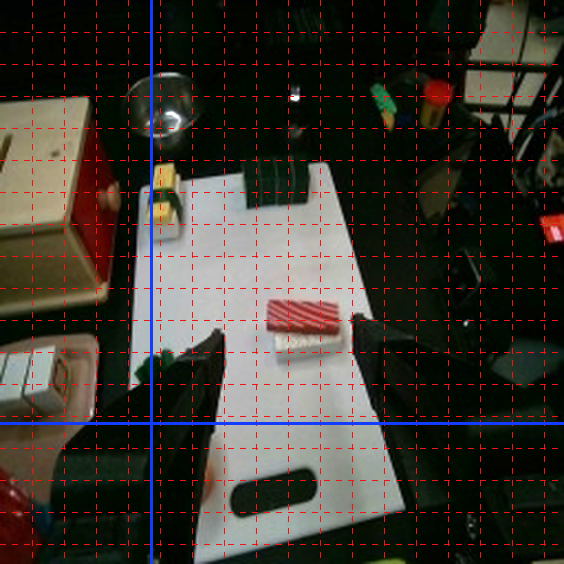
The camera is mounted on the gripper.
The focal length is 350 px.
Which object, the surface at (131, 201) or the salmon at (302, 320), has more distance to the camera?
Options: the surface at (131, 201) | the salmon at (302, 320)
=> the surface at (131, 201)
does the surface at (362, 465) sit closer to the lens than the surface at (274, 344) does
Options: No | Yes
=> Yes
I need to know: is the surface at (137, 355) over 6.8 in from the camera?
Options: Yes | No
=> Yes
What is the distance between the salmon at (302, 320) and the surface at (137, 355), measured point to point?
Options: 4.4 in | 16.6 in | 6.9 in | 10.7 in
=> 6.9 in
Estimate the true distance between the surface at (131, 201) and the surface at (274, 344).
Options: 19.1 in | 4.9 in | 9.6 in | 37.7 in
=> 9.6 in
